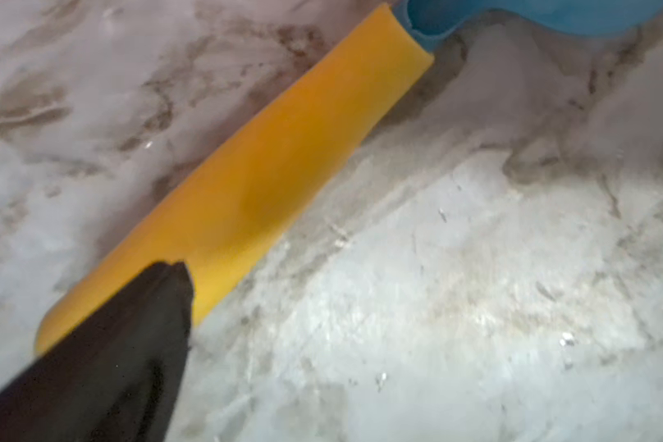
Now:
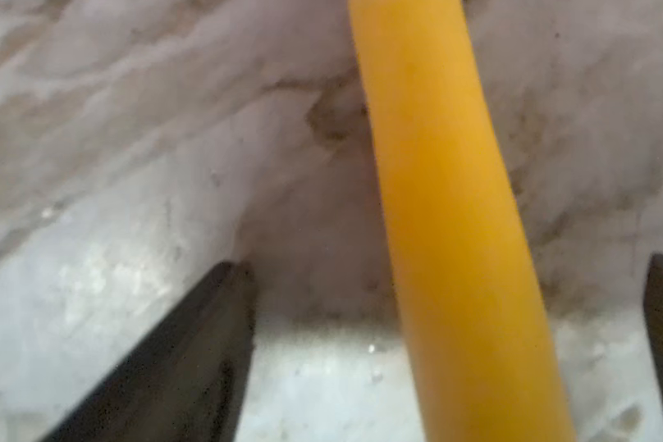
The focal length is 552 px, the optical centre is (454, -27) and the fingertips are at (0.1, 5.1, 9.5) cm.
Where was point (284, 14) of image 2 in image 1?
[481, 97]
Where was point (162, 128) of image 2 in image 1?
[406, 181]
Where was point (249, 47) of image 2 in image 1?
[459, 122]
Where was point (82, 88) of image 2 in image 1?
[355, 156]
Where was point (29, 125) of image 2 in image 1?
[324, 183]
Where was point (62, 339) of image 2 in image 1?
[351, 331]
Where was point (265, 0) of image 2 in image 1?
[468, 88]
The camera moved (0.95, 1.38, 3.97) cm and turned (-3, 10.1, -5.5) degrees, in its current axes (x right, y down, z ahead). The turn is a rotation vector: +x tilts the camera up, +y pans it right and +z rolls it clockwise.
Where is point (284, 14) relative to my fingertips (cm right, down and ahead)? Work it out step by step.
Match in image 1: (481, 97)
Lens distortion: small
Without the rotation = (481, 97) rotated by (3, -10.1, 5.5) degrees = (373, 65)
Shift in x = 373 - 284 = 89 px
Pixels from centre = 373 - 454 = -81 px
Depth = (focal length * move right - pixels from centre * move ahead) / shift = (552 * 0.95 - (-81) * 3.97) / 89 = (524.4 - (-321.57)) / 89 = 845.97 / 89 = 9.5 cm
Right of the camera = (x - centre x) * depth / focal length = (284 - 454) * 9.5 / 552 = -2.9 cm
Down from the camera = (y - centre y) * depth / focal length = (14 - (-27)) * 9.5 / 552 = 0.7 cm
From the fingertips = (right, down, depth) - fingertips = (-2.9, 0.7, 9.5) - (0.1, 5.1, 9.5) = (-3.0, -4.4, 0.0) cm
Would closing now pinch that exact spot? no
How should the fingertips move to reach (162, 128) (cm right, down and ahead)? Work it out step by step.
Match in image 1: (406, 181)
Lens distortion: small
Without the rotation = (406, 181) rotated by (3, -10.1, 5.5) degrees = (288, 145)
Shift in x = 288 - 162 = 126 px
Pixels from centre = 288 - 454 = -166 px
Depth = (focal length * move right - pixels from centre * move ahead) / shift = (552 * 0.95 - (-166) * 3.97) / 126 = (524.4 - (-659.02)) / 126 = 1183.42 / 126 = 9.4 cm
Right of the camera ≈ -5.0 cm
Down from the camera ≈ 2.4 cm
From the fingertips = (right, down, depth) - fingertips = (-5.0, 2.4, 9.4) - (0.1, 5.1, 9.5) = (-5.1, -2.7, -0.1) cm
Would closing now pinch that exact spot? no
